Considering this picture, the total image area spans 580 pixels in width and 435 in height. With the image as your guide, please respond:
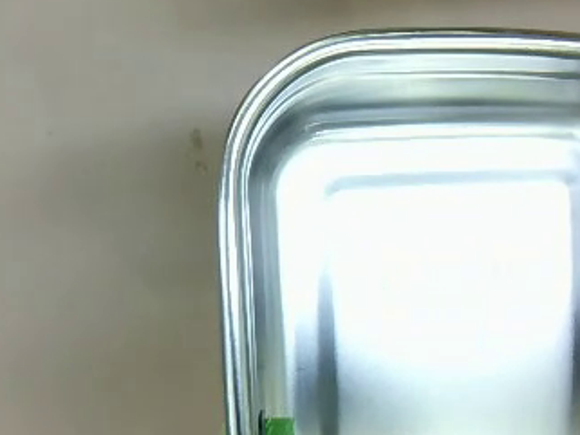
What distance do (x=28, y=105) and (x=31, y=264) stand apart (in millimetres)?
80

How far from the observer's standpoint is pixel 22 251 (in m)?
0.303

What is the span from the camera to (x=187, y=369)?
314 mm

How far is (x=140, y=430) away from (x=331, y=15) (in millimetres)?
235

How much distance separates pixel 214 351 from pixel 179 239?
5.8 cm

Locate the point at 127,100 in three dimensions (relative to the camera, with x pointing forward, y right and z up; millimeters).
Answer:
(313, -79, 59)

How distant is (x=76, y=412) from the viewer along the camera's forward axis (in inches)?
11.98

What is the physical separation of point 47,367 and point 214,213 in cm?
11.3

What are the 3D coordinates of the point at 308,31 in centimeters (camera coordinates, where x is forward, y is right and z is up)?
(32.8, 1.0, 9.6)

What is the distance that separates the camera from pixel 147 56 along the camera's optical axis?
12.40 inches

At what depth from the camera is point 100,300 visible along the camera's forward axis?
308 millimetres

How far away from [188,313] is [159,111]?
0.332 feet

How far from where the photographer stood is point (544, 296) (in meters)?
0.271

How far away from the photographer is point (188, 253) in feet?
1.035

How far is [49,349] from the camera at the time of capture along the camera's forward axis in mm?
303

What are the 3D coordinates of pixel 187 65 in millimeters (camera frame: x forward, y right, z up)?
(318, -50, 77)

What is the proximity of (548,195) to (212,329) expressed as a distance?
171mm

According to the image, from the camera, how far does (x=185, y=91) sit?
1.041ft
